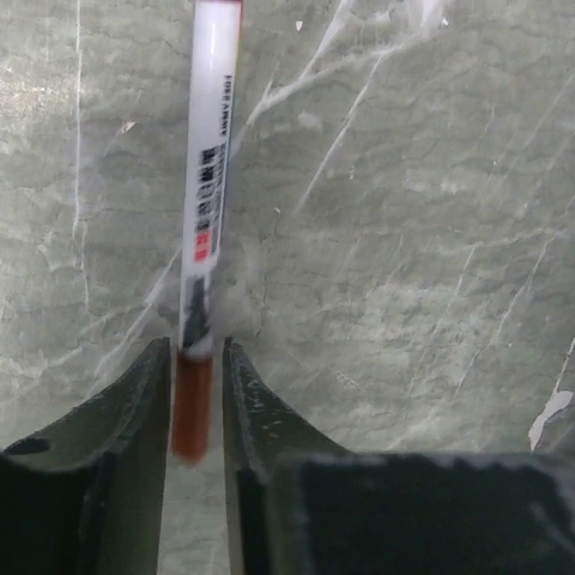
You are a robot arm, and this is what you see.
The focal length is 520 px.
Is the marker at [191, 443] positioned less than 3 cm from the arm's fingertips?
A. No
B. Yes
A. No
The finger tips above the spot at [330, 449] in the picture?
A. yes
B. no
A. yes
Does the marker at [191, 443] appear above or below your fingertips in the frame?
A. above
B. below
B. below
